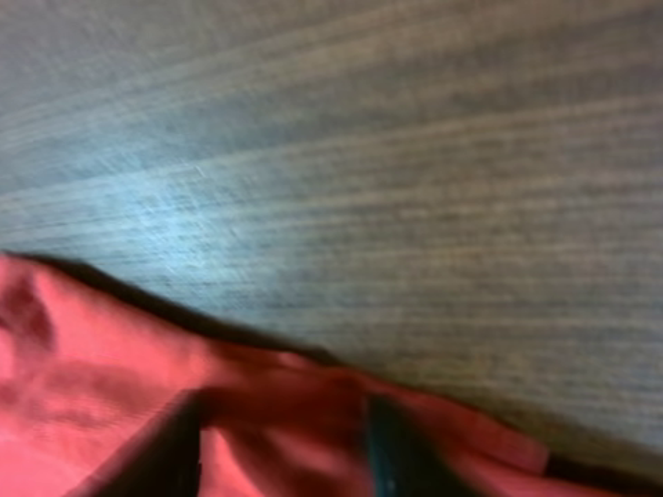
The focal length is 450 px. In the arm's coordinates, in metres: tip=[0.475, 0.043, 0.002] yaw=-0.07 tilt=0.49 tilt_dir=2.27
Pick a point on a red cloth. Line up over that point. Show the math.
Red cloth: at (20, 372)
Where the gripper would land: (307, 394)
Gap right in the picture: about -0.092 m
Gap up in the picture: about -0.006 m (as if seen from straight overhead; perspective puts the point's pixel above the landing spot)
Picture right, in the arm's axes = (cos(yaw), sin(yaw)) = (cos(-0.07), sin(-0.07)) = (0.998, -0.070)
Picture up, in the arm's axes = (-sin(yaw), cos(yaw)) = (0.070, 0.998)
Move = gap right * picture right + gap up * picture up = -0.092 * (0.998, -0.070) + (-0.006) * (0.070, 0.998) = (-0.092, 0.000) m
Target = tip + move = (0.475, 0.043) + (-0.092, 0.000) = (0.383, 0.043) m
Length of the move = sqrt((-0.092)^2 + 0.000^2) = 0.092 m
Lined up already (within 0.02 m)? 0.092 >= 0.02, so no
